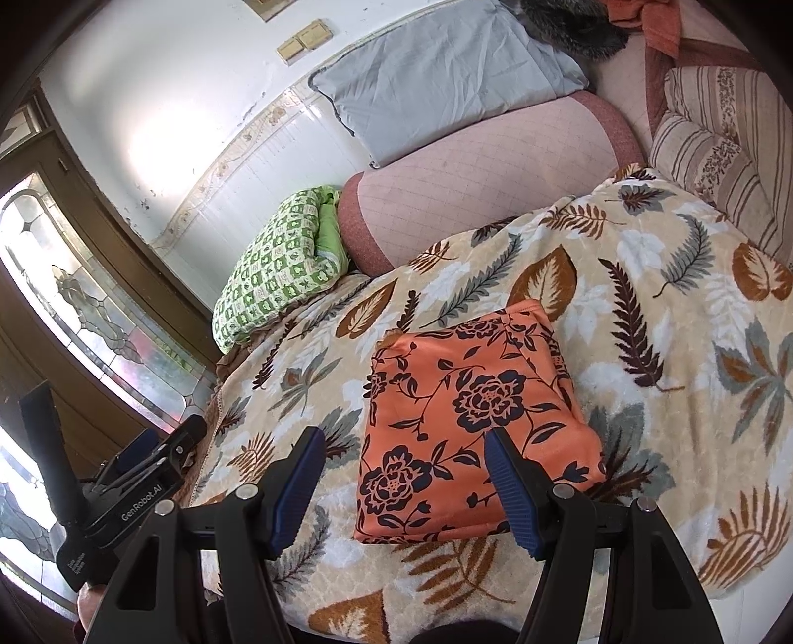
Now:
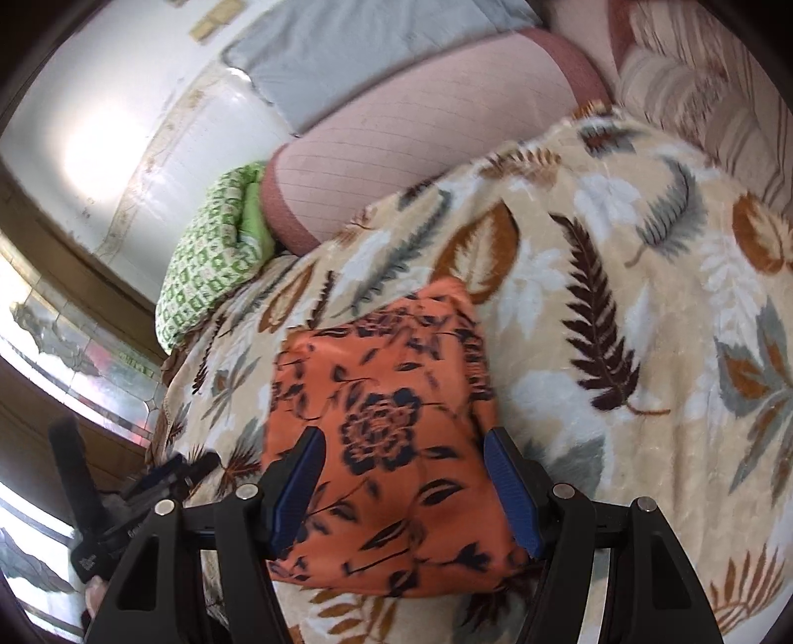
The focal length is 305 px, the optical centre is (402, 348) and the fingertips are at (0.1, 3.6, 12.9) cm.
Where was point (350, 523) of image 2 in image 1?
[473, 467]
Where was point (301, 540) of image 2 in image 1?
[422, 488]
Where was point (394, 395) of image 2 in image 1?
[499, 375]
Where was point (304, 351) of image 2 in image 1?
[404, 349]
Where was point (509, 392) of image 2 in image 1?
[578, 378]
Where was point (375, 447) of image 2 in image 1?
[488, 411]
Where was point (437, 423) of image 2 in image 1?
[538, 390]
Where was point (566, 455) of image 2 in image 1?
[621, 412]
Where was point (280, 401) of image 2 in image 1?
[387, 385]
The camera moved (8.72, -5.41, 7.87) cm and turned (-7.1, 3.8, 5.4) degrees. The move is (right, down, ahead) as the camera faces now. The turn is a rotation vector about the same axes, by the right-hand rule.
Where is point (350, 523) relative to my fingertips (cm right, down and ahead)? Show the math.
Same point in image 1: (473, 467)
Lens distortion: too large to triangulate
Estimated depth ≈ 18.1 cm
Right of the camera ≈ -3.5 cm
Down from the camera ≈ 11.9 cm
From the fingertips = (right, down, depth) - fingertips = (-3.5, 11.9, 18.1) - (0.1, 3.6, 12.9) = (-3.6, 8.3, 5.2) cm
If I closed now, would that point be between the fingertips? no
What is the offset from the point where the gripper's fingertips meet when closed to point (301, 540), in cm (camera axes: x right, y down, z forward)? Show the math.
Same point in image 1: (422, 488)
Lens distortion: too large to triangulate
Estimated depth ≈ 19.0 cm
Right of the camera ≈ -7.7 cm
Down from the camera ≈ 14.7 cm
From the fingertips = (right, down, depth) - fingertips = (-7.7, 14.7, 19.0) - (0.1, 3.6, 12.9) = (-7.8, 11.1, 6.1) cm
If I closed now, would that point be between the fingertips? no
